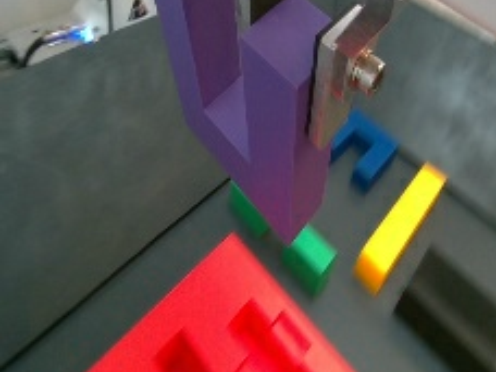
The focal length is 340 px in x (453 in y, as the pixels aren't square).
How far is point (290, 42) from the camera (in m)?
0.129
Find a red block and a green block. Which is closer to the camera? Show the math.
Red block: pixel (227, 353), depth: about 33.5 cm
Green block: pixel (310, 257), depth: about 42.1 cm
Comparison: 33.5 < 42.1
Closer to the camera: red block
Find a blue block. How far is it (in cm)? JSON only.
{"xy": [357, 131], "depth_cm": 60.3}
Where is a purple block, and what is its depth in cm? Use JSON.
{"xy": [253, 116], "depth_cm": 15.3}
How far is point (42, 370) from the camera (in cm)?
35.5
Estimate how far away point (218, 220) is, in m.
0.495
